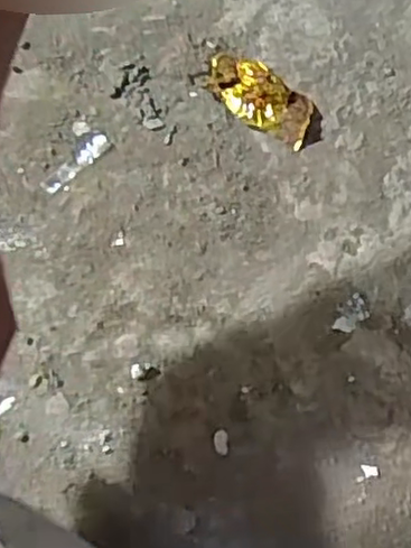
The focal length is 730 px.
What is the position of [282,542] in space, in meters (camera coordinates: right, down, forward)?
(0.044, 0.151, 0.410)

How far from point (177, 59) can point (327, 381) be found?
0.22 metres

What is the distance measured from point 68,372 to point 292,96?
0.21m

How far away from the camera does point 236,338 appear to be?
0.43 m

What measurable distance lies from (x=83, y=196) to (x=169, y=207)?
0.05 m

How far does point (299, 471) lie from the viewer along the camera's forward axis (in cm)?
41.7

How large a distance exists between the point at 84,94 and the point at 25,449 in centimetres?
21.8

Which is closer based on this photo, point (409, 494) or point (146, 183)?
point (409, 494)

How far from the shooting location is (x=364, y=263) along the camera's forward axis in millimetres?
436

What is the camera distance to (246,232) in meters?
0.44

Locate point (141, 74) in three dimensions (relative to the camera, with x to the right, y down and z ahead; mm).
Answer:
(-40, -127, 466)

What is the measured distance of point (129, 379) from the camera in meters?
0.43

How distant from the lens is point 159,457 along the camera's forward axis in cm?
42.6

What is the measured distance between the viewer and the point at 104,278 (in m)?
0.45

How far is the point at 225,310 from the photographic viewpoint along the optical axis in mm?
438

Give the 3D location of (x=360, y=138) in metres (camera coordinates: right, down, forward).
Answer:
(0.097, -0.085, 0.447)

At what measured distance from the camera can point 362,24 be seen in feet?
1.50

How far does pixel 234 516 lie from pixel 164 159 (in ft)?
0.71

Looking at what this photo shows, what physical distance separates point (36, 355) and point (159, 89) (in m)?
0.18
